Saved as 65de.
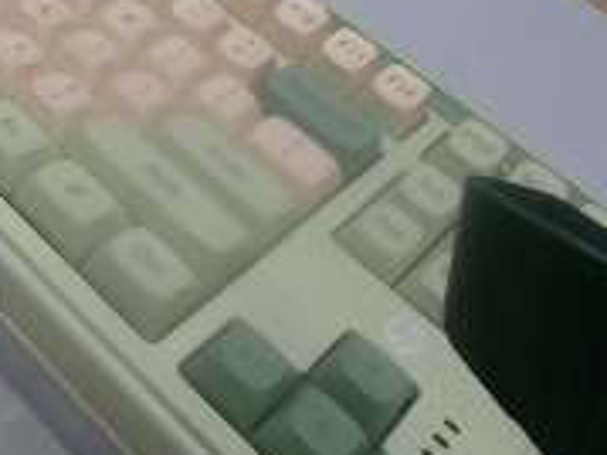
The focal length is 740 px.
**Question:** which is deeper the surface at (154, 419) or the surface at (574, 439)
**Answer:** The surface at (154, 419)

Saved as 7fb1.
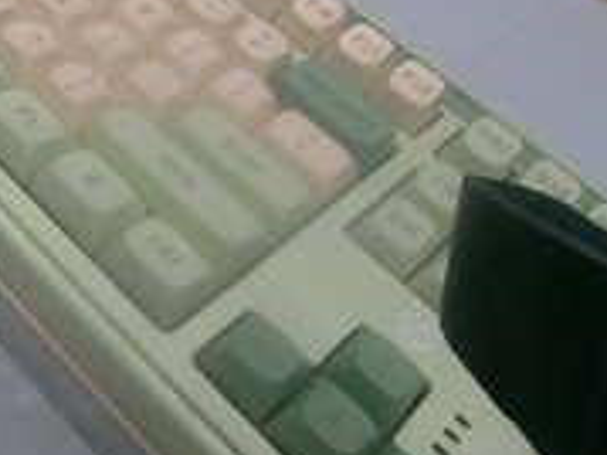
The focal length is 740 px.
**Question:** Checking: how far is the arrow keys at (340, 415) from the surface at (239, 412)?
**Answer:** 2.0 centimetres

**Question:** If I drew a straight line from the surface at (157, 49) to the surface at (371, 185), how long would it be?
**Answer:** 6.9 centimetres

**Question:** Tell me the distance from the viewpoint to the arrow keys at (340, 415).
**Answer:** 14.7 centimetres

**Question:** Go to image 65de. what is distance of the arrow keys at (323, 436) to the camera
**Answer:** 14.4 centimetres

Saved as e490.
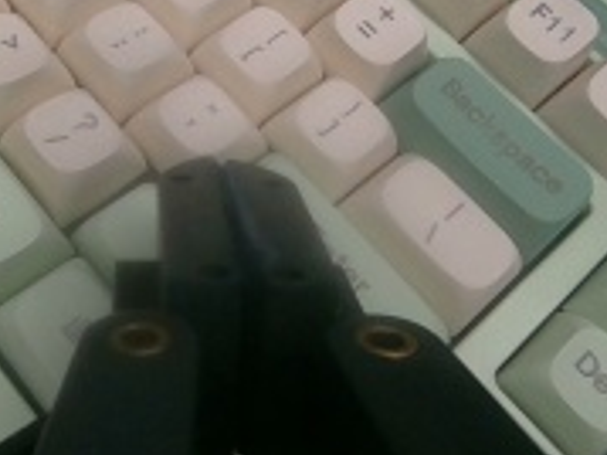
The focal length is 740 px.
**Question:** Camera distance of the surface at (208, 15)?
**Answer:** 12.8 centimetres

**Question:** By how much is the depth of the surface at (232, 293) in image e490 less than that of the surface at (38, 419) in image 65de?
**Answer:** 7.2 centimetres

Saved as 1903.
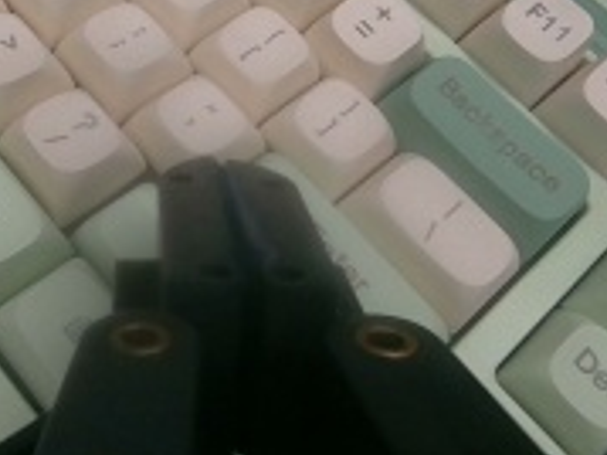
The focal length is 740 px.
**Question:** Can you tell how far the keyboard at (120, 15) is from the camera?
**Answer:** 12.1 centimetres

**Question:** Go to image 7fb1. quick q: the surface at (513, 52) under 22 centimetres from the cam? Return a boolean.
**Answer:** False

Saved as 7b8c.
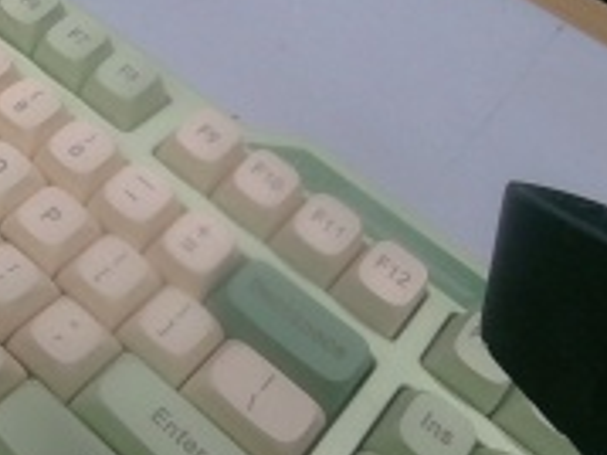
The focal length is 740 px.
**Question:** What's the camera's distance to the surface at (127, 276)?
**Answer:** 15.9 centimetres

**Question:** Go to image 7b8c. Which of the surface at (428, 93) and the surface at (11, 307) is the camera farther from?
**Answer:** The surface at (428, 93)

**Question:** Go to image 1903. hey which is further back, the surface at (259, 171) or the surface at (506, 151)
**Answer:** The surface at (506, 151)

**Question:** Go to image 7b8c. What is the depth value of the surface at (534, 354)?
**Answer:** 9.7 centimetres

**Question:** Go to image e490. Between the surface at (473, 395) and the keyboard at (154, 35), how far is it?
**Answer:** 8.1 centimetres

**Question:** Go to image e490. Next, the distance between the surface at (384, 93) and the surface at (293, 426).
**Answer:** 7.1 centimetres

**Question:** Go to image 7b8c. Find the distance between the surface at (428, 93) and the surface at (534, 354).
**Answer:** 22.3 centimetres

